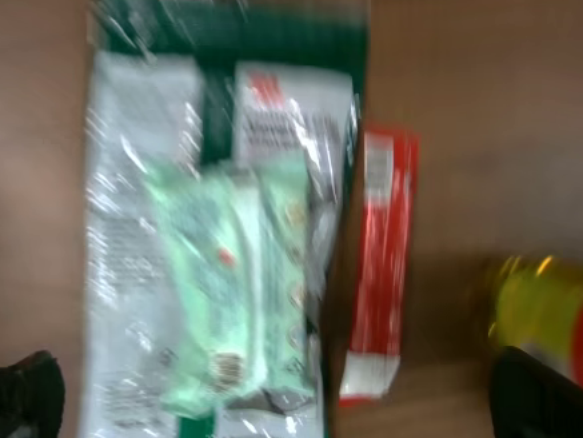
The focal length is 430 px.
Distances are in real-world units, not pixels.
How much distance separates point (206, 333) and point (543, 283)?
0.561 ft

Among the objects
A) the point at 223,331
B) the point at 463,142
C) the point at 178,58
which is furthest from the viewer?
the point at 463,142

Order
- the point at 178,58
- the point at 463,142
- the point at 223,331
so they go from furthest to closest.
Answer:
the point at 463,142 > the point at 178,58 > the point at 223,331

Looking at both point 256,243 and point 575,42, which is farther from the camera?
point 575,42

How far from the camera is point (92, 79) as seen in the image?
0.739 feet

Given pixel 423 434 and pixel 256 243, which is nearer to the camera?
pixel 256 243

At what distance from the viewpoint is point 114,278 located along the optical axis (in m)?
0.21

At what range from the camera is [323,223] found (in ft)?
0.74

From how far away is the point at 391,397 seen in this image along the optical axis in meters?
0.25

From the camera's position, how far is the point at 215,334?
0.641ft

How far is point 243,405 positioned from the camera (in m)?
0.23

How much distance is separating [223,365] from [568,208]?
213 millimetres

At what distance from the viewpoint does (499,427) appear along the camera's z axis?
8.8 cm

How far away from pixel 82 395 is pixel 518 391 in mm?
229

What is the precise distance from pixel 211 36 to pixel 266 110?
48 mm

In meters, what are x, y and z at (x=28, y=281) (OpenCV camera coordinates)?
(-0.140, 0.033, 0.228)

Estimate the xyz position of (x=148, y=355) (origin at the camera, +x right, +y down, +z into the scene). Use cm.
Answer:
(-7.1, 6.8, 21.3)

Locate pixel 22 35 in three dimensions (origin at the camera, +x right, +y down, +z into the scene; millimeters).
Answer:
(-140, -95, 221)

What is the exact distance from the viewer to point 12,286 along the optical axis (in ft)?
0.75

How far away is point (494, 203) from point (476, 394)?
0.596 ft

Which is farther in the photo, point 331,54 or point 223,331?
point 331,54

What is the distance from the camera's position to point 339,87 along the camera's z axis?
0.23 meters

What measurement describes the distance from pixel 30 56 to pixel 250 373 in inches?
7.70
